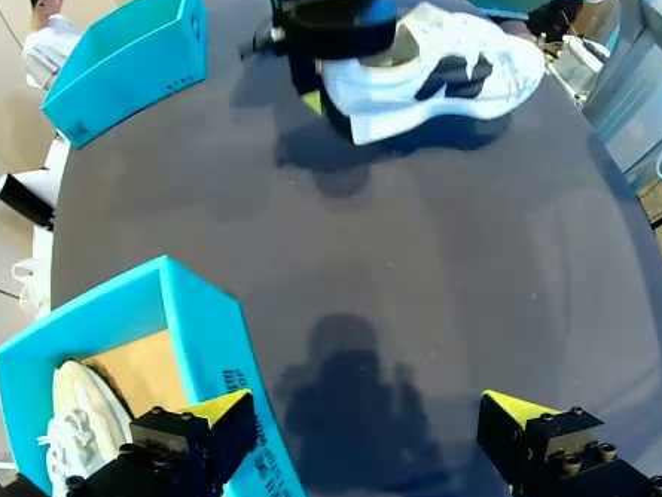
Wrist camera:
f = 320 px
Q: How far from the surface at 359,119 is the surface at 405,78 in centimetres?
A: 6.5 centimetres
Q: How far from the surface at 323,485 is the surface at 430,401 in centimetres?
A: 14.3 centimetres
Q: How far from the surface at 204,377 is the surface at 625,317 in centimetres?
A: 49.6 centimetres
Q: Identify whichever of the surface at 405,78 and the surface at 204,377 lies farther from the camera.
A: The surface at 405,78
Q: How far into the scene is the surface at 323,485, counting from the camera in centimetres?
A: 25.1 centimetres
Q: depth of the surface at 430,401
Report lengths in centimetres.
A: 27.7 centimetres
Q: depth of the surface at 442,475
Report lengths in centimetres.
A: 24.5 centimetres
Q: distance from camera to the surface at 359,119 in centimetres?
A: 30.4 centimetres
